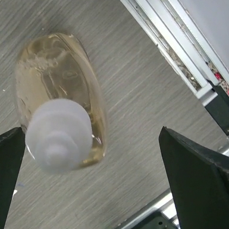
Question: What's the lateral misalignment of the aluminium rail at <169, 54> relative to the jaws in metres?
Answer: 0.097 right

Question: fingertips to the aluminium rail at <169, 54>, forward component along the gripper's pointing direction only in metres? Leave out the unit.
Answer: 0.157

